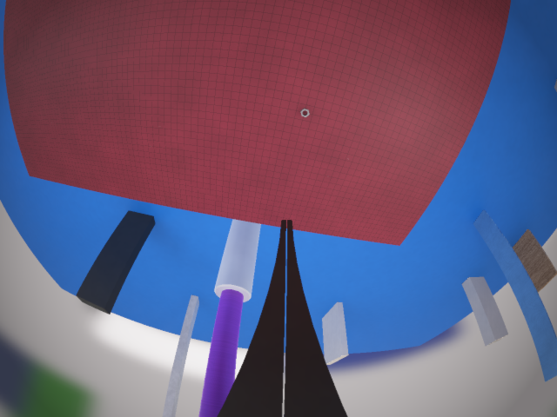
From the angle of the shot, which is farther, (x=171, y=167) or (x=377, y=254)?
(x=377, y=254)

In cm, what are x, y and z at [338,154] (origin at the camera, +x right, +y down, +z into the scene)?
(8.0, -7.3, 28.7)

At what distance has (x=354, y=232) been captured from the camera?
0.38m

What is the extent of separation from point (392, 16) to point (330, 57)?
0.10m

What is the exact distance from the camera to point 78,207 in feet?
5.14

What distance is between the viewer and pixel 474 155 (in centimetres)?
110.2

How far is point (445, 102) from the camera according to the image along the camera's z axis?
0.22m

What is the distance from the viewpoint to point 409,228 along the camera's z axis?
1.213 feet

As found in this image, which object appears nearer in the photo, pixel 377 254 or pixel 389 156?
pixel 389 156

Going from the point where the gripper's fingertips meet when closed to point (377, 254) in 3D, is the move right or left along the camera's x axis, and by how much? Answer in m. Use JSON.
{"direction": "right", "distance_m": 0.838}

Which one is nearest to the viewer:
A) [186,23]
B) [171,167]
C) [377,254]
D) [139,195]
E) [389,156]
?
[186,23]

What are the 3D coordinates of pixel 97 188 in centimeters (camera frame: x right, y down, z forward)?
(-35.6, -3.8, 33.8)

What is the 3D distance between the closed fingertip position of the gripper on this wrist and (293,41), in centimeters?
20.6

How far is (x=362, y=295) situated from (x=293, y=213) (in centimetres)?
227.6

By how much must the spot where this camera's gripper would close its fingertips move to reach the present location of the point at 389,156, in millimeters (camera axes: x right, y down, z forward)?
(151, -81, 155)

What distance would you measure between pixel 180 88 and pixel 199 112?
0.137ft

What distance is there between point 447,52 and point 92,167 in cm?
58.3

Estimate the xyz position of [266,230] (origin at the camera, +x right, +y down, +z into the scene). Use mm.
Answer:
(-85, 160, 1613)

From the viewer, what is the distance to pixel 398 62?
0.659ft

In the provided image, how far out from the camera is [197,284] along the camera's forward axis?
7.173ft

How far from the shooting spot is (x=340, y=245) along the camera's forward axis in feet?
5.54

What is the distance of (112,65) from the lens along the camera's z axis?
20.2 centimetres

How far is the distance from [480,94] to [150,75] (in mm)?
457

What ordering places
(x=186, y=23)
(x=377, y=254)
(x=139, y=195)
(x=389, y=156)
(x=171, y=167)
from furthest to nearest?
(x=377, y=254)
(x=139, y=195)
(x=171, y=167)
(x=389, y=156)
(x=186, y=23)

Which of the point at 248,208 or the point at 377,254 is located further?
the point at 377,254

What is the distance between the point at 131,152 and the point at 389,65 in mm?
379
